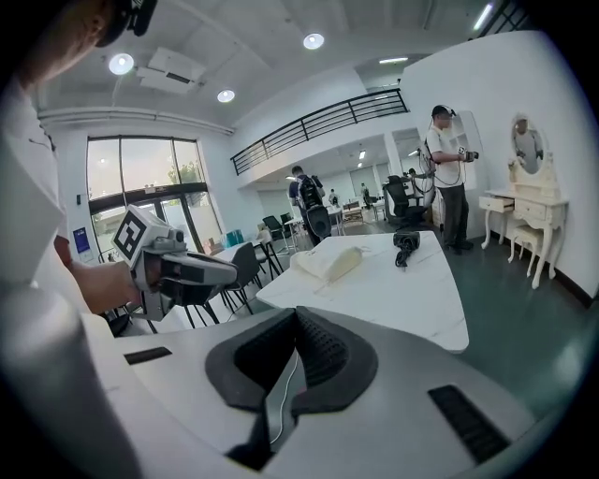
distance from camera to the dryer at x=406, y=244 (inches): 21
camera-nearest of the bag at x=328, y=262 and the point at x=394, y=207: bag at x=328, y=262
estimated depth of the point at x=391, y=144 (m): 3.02
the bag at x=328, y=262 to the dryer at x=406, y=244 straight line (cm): 36
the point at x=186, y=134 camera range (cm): 339
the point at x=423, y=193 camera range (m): 2.43
